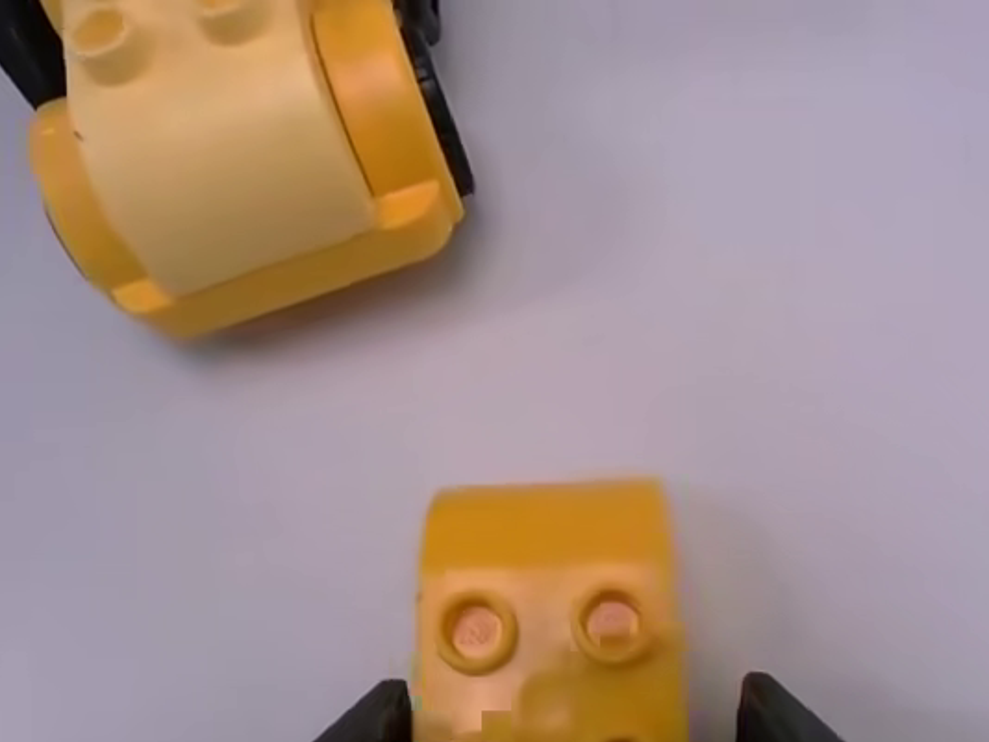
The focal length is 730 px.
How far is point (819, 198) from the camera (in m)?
0.132
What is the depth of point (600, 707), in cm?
8.1
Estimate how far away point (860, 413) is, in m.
0.117
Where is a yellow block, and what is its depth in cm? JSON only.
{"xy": [547, 720], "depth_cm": 8.0}
